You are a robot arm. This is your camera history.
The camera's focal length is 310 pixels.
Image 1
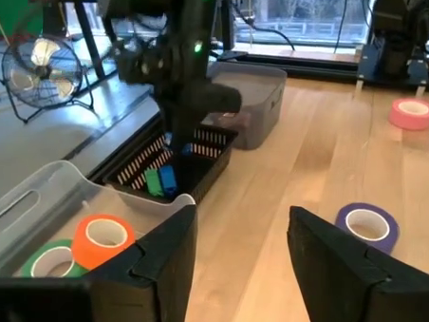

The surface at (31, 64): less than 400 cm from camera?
yes
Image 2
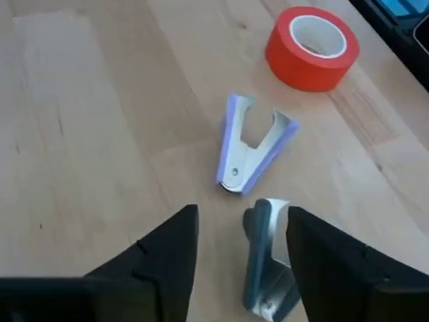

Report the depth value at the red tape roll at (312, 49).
about 22.5 cm
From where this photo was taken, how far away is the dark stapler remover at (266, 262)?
about 13.2 cm
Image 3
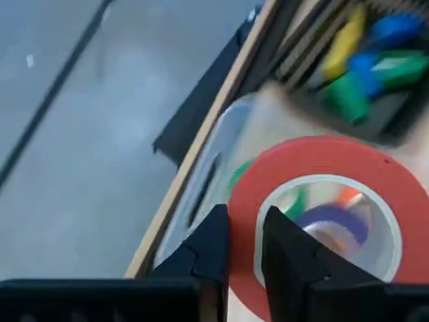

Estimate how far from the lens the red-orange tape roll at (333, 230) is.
about 10.8 cm
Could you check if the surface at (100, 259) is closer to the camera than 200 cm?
yes
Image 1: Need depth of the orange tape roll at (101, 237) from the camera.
about 31.7 cm
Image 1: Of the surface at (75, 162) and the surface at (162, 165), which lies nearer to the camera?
the surface at (162, 165)
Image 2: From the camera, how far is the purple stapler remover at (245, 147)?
about 17.6 cm
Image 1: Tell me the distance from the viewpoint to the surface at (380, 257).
about 6.8 cm
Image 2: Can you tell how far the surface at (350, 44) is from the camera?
about 22.1 cm
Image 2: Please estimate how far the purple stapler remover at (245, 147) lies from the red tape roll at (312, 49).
about 10.4 cm
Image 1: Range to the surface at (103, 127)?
about 219.2 cm
